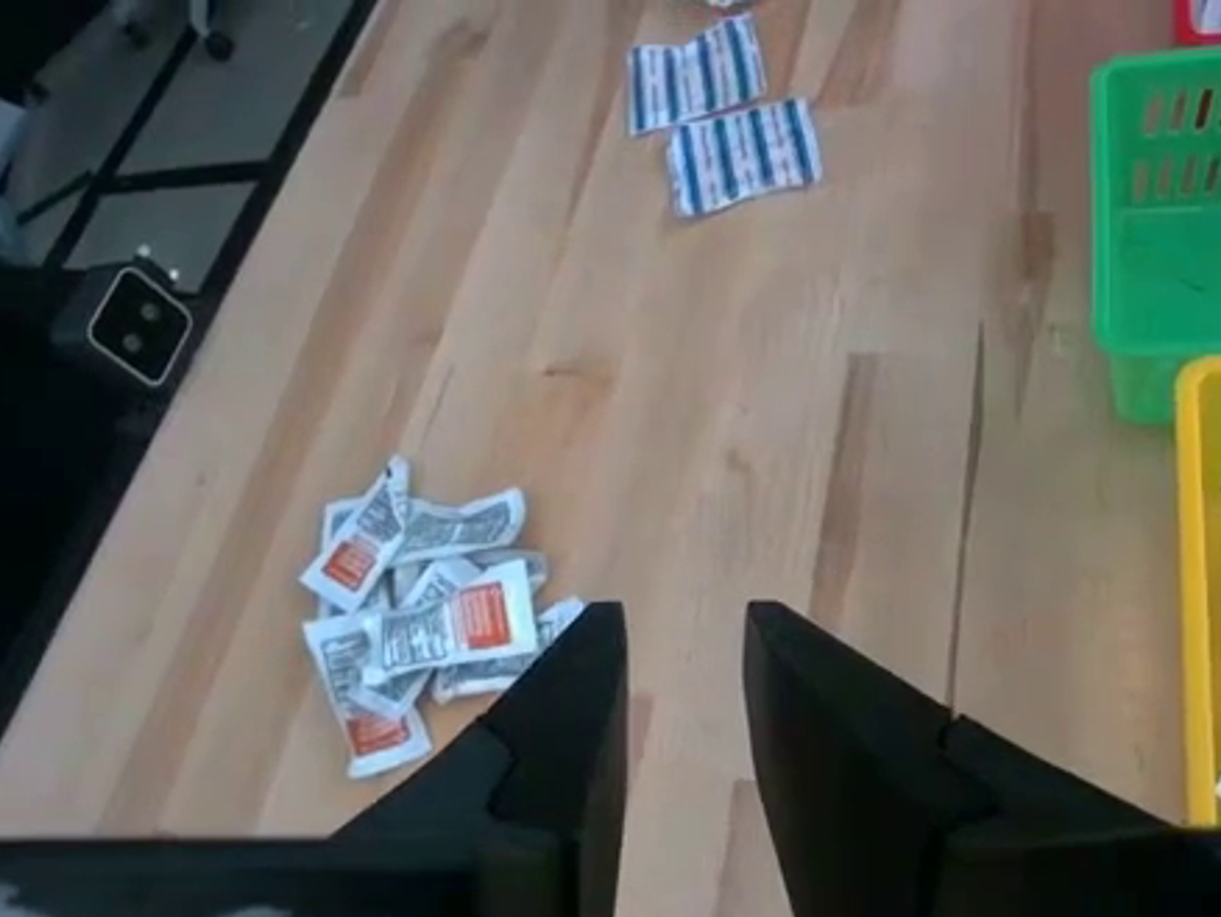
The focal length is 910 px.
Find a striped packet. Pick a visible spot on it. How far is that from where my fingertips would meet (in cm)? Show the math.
Where the fingertips would meet: pixel (706, 650), depth ≈ 10.9 cm
Striped packet: pixel (698, 79), depth ≈ 42.5 cm
Forward = object depth - fingertip depth = 42.5 - 10.9 = 31.6 cm
Right of the fingertips ≈ 2.7 cm
Down from the fingertips ≈ -21.4 cm
Total distance = √(forward² + right² + down²) = √(31.6² + 2.7² + (-21.4)²) = 38.3 cm
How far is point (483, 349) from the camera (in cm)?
38.8
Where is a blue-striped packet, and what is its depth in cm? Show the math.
Location: (742, 154)
Edges: (670, 175), (816, 139)
Size in the image = √((816 - 670)² + (175 - 139)²) = 150 px
Real size ≈ 6.4 cm
Distance = focal length × real size / size in the image = 910 × 6.4 / 150 = 38.8 cm
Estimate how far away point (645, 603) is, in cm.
30.9
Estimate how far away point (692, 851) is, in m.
0.267
